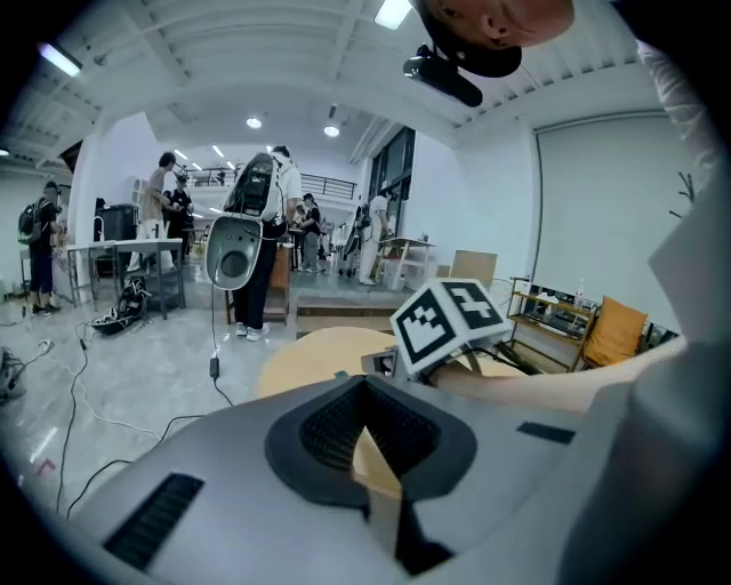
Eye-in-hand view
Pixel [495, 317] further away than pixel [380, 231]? Nope.
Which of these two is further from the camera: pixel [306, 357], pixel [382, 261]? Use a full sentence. Of pixel [306, 357] and pixel [382, 261], the one farther from the camera is pixel [382, 261].
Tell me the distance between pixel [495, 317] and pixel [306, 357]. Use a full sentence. Going straight from pixel [495, 317] to pixel [306, 357] covers 1.5 ft.
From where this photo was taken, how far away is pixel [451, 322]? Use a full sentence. Pixel [451, 322] lies at roughly 0.4 ft from the camera.
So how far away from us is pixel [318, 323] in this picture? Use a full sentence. Pixel [318, 323] lies at roughly 4.9 ft from the camera.
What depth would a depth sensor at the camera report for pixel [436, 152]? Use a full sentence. Along the camera's viewing axis, pixel [436, 152] is 7.8 ft out.
